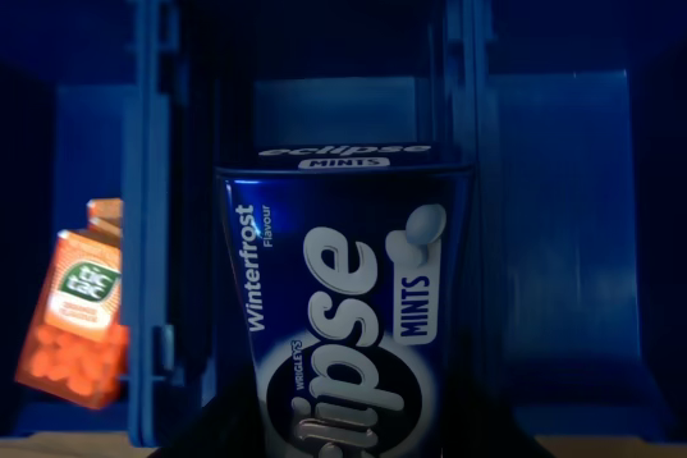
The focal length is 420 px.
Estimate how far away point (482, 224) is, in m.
0.122
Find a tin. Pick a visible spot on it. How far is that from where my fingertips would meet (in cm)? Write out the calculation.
Where the fingertips would meet: pixel (364, 360), depth ≈ 9.9 cm
Tin: pixel (346, 305), depth ≈ 6.6 cm
Forward = object depth - fingertip depth = 6.6 - 9.9 = -3.3 cm
Right of the fingertips ≈ -0.3 cm
Down from the fingertips ≈ -1.9 cm
Total distance = sqrt(forward^2 + right^2 + down^2) = sqrt((-3.3)^2 + (-0.3)^2 + (-1.9)^2) = 3.8 cm
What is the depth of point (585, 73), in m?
0.202
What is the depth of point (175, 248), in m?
0.130
